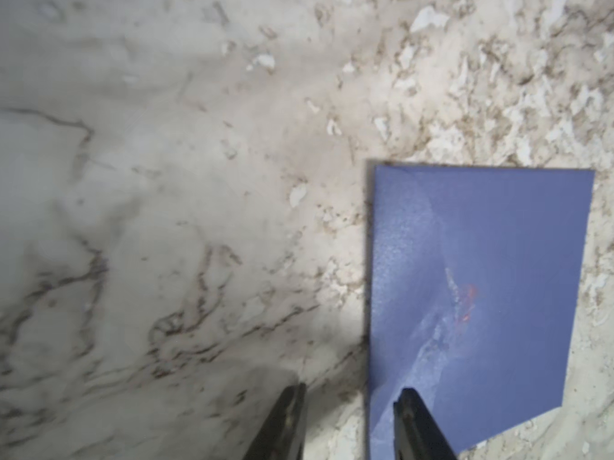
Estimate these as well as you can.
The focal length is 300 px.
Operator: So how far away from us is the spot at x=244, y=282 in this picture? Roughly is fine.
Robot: Approximately 9 cm
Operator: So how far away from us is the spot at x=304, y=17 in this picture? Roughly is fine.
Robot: Approximately 8 cm
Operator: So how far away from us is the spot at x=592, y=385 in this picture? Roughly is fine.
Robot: Approximately 14 cm
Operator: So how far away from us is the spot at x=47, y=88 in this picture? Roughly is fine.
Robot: Approximately 7 cm
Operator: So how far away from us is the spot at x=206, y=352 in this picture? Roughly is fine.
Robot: Approximately 9 cm
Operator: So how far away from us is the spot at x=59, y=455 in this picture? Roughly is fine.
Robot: Approximately 9 cm
